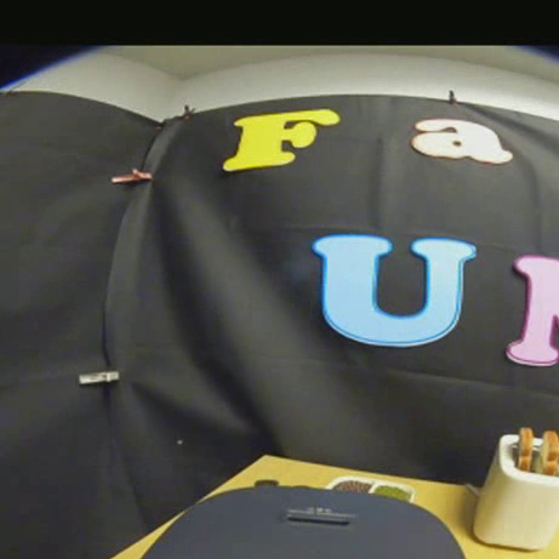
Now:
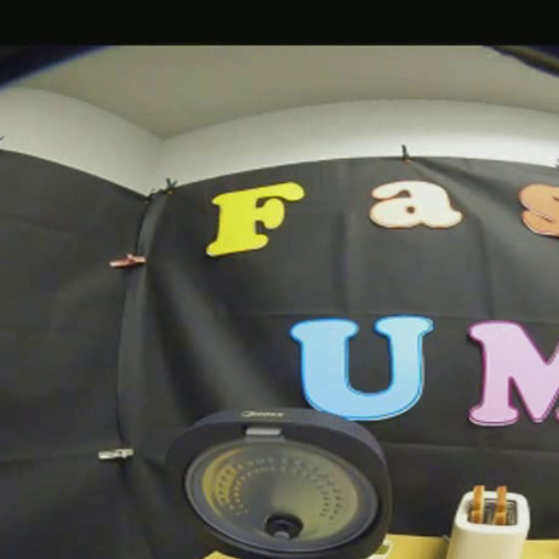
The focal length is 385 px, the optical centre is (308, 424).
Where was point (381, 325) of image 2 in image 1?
[418, 246]
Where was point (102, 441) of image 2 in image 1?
[84, 364]
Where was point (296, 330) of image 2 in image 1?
[320, 244]
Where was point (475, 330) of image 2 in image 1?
[522, 263]
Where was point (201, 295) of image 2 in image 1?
[213, 208]
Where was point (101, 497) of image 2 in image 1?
[78, 427]
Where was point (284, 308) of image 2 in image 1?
[308, 222]
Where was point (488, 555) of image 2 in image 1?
[533, 510]
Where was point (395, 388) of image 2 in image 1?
[429, 313]
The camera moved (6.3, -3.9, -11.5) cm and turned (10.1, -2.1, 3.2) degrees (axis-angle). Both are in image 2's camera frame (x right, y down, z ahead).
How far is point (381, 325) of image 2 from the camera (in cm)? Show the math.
Match in image 1: (418, 246)
Lens distortion: too large to triangulate
Estimated depth ≈ 87.6 cm
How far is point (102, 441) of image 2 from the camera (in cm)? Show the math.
Match in image 1: (84, 364)
Lens distortion: too large to triangulate
Estimated depth ≈ 102.6 cm
